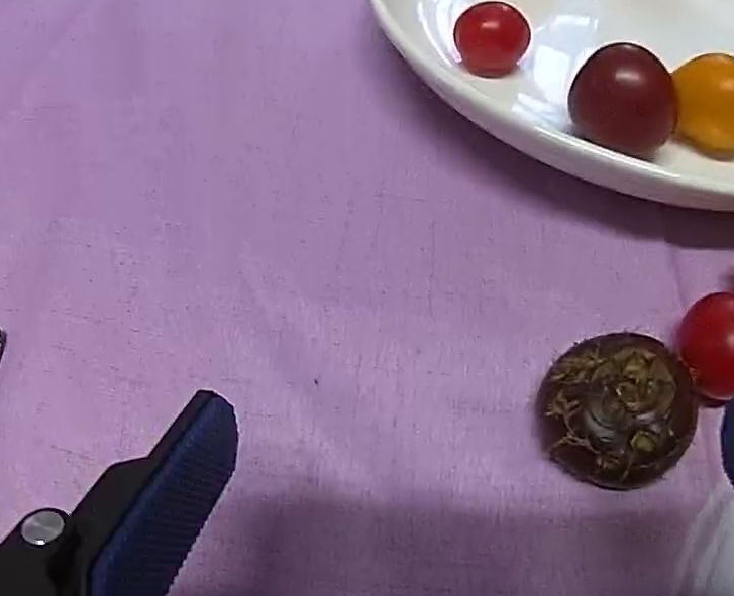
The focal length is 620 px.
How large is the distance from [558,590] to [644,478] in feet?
0.116

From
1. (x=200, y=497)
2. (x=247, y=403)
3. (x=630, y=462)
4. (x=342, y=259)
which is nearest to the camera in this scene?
(x=200, y=497)

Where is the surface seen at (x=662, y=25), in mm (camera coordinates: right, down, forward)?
(145, -136, 263)

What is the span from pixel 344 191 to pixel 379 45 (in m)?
0.087

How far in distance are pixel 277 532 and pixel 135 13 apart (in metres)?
0.251

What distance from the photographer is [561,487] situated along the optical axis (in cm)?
14.9

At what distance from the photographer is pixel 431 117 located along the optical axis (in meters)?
0.227

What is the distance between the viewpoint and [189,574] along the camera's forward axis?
0.460 ft

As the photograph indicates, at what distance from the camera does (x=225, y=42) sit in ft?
0.838

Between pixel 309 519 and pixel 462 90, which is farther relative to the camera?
pixel 462 90

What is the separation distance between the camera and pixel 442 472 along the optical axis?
15.3cm

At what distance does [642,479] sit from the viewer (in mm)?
140

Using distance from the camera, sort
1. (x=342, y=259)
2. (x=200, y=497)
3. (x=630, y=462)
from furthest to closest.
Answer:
(x=342, y=259), (x=630, y=462), (x=200, y=497)

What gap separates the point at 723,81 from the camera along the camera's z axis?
0.602ft

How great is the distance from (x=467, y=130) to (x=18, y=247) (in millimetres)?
171

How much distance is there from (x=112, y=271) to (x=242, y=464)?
0.078 meters

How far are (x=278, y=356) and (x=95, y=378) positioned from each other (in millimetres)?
56

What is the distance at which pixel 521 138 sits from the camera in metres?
0.180

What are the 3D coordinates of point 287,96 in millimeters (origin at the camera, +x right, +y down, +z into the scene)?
(-33, -78, 235)

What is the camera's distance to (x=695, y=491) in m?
0.144

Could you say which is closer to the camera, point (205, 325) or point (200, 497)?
point (200, 497)

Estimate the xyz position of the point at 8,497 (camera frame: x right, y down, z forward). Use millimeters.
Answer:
(-104, 58, 149)
